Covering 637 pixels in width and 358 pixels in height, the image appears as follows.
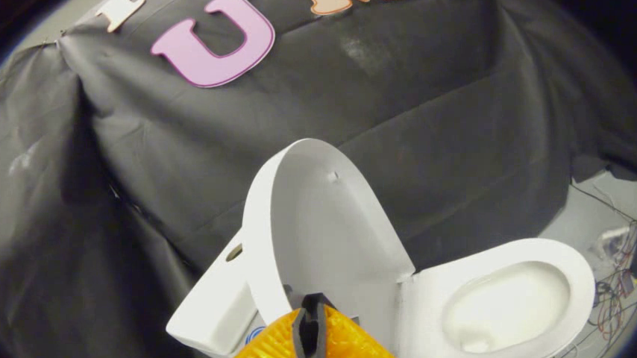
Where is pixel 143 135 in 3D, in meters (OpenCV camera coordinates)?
(-0.479, -0.163, 0.546)

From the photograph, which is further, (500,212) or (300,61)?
(500,212)

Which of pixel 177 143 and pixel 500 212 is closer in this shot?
pixel 177 143

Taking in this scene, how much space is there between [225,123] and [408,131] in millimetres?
458

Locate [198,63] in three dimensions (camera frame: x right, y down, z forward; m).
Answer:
(-0.299, -0.358, 0.509)

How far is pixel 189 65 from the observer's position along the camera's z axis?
0.508 m

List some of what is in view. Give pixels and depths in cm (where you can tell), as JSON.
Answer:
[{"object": "black cloth wall", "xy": [147, 139], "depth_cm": 55.0}, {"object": "seat", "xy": [568, 274]}, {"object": "open bowl", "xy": [502, 308]}, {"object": "white tank", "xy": [214, 308], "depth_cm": 19.8}]

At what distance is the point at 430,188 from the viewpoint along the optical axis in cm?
63.7

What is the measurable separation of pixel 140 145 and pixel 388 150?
0.673m

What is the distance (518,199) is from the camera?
649mm

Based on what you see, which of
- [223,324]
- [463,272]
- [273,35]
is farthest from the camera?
[273,35]

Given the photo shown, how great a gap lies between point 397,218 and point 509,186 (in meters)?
0.440

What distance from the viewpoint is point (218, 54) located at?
1.659 ft

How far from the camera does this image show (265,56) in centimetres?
51.9

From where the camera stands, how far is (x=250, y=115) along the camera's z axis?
0.565 meters

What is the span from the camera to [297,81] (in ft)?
1.800

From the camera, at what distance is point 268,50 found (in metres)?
0.511

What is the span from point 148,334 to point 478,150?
1003 mm
